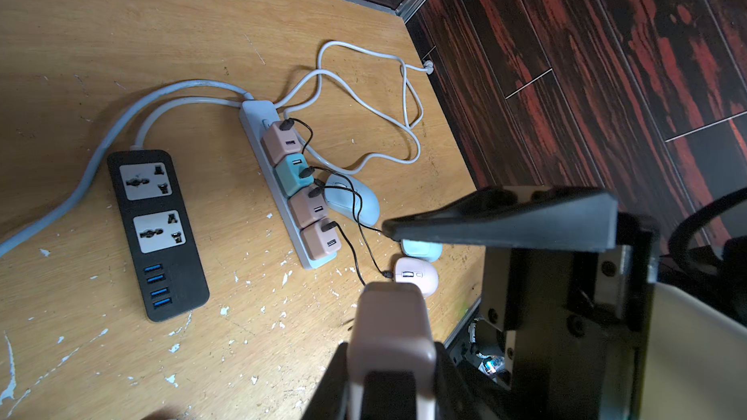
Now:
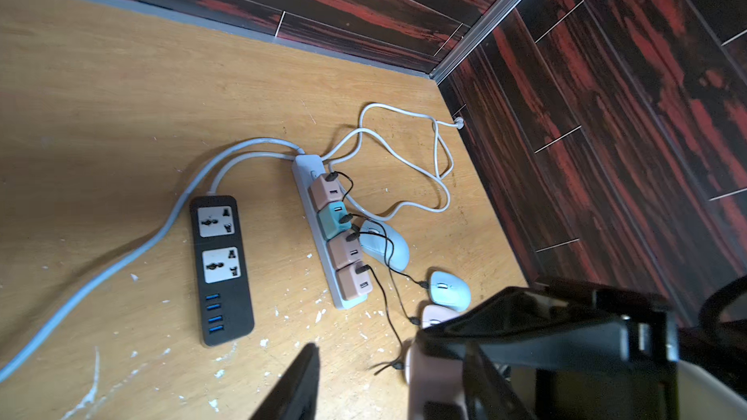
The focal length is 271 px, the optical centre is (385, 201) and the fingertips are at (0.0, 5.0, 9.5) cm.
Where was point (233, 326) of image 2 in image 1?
[183, 297]
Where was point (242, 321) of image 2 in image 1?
[194, 291]
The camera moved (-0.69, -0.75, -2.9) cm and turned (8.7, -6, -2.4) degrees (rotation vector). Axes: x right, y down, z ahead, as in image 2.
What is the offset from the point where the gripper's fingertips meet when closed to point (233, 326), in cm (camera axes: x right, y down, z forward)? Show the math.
In image 1: (183, 297)
Lens distortion: small
With the camera's turn undone = (183, 297) rotated by (-8.7, 6, 2.4) degrees = (209, 329)
Shift in x = 209 − 233 = -24 px
Pixels from centre = 209 − 385 = -176 px
Depth = (focal length × move right − pixels from centre × move ahead) / shift = (271 × (-0.69) − (-176) × (-2.9)) / (-24) = (-186.99 − 510.4) / (-24) = -697.39 / (-24) = 29.1 cm
Right of the camera ≈ -16.4 cm
Down from the camera ≈ 12.6 cm
Offset = (right, down, depth) − fingertips = (-16.4, 12.6, 29.1) − (0.0, 5.0, 9.5) = (-16.4, 7.6, 19.6) cm
Is that point where the fingertips would close? no
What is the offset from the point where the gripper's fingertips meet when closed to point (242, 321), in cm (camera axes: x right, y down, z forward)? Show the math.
In image 1: (194, 291)
Lens distortion: small
With the camera's turn undone = (194, 291) rotated by (-8.7, 6, 2.4) degrees = (220, 324)
Shift in x = 220 − 242 = -22 px
Pixels from centre = 220 − 385 = -165 px
Depth = (focal length × move right − pixels from centre × move ahead) / shift = (271 × (-0.69) − (-165) × (-2.9)) / (-22) = (-186.99 − 478.5) / (-22) = -665.49 / (-22) = 30.2 cm
Right of the camera ≈ -15.9 cm
Down from the camera ≈ 12.6 cm
Offset = (right, down, depth) − fingertips = (-15.9, 12.6, 30.2) − (0.0, 5.0, 9.5) = (-15.9, 7.6, 20.7) cm
Is that point where the fingertips would close? no
